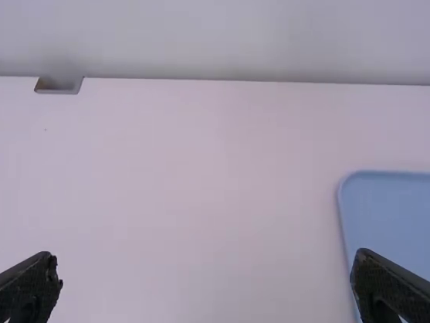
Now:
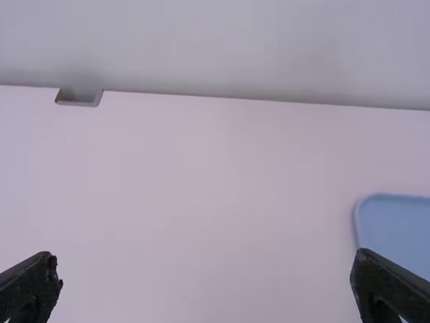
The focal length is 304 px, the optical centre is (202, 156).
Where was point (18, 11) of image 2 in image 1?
out of view
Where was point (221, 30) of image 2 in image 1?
[198, 8]
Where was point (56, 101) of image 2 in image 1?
[36, 90]
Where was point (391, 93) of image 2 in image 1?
[378, 67]
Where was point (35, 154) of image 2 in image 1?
[16, 144]
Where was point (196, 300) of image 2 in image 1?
[179, 283]
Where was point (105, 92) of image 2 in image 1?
[85, 79]
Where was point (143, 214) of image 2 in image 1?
[125, 200]
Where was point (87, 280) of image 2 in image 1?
[70, 267]
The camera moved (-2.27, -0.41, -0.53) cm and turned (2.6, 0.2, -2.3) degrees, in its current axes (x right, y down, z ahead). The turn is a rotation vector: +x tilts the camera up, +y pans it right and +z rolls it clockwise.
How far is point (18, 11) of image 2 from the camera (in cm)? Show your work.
Same point in image 1: out of view, so can't triangulate
Depth by eye: about 37.0 cm
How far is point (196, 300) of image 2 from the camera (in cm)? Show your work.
Same point in image 1: (179, 283)
Lens distortion: small
Corrected for the turn = (179, 283) rotated by (-2.6, -0.2, 2.3) degrees = (172, 298)
Shift in x = 172 - 196 = -24 px
Pixels from centre = 172 - 202 = -30 px
Depth = (focal length * move right - pixels from centre * move ahead) / shift = (304 * (-2.27) - (-30) * (-0.53)) / (-24) = (-690.08 - 15.9) / (-24) = -705.98 / (-24) = 29.4 cm
